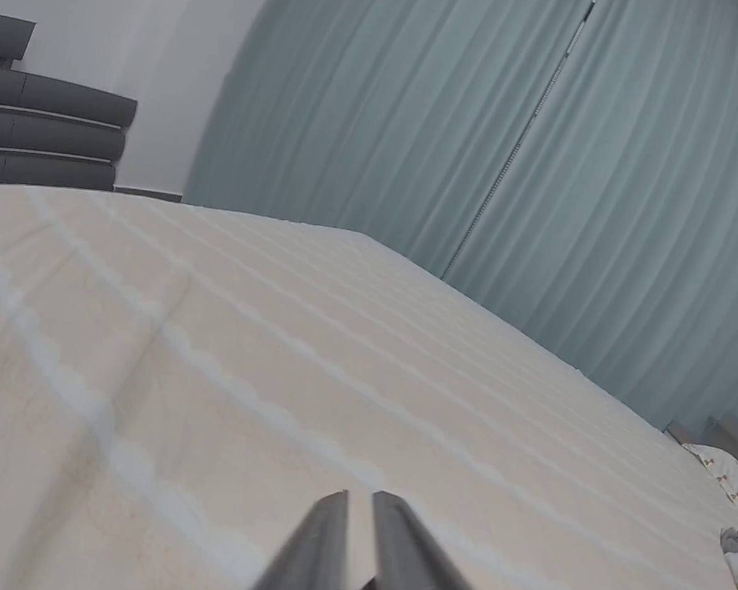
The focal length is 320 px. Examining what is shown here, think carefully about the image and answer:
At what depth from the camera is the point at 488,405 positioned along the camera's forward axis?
1.046 feet

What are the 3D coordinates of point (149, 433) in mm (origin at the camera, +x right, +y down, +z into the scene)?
(-95, 57, 114)

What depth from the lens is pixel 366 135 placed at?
56.57 inches

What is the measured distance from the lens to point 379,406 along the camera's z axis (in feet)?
0.731

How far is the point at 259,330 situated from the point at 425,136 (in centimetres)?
136.1

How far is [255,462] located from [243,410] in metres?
0.033

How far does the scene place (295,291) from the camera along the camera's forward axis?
13.76 inches

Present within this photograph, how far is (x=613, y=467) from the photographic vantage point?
333mm

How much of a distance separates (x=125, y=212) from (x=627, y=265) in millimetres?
1551

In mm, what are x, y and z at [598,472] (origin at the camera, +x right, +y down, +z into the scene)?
(273, 201, 297)

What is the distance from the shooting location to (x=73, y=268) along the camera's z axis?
18.2cm

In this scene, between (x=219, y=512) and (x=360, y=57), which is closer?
(x=219, y=512)

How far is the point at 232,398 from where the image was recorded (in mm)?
161

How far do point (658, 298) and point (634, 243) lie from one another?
252mm

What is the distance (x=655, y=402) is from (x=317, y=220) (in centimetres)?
179.8

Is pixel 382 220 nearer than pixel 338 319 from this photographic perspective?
No

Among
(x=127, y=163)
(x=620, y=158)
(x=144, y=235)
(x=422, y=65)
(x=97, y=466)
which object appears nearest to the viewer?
(x=97, y=466)

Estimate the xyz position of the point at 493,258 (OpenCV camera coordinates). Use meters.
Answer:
(0.516, -0.159, 1.304)

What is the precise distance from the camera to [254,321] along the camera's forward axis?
247mm

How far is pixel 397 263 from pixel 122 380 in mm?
857

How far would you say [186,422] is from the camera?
0.131m

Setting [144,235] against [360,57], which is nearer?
[144,235]

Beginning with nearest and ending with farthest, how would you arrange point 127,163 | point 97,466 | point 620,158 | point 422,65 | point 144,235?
point 97,466
point 144,235
point 620,158
point 422,65
point 127,163
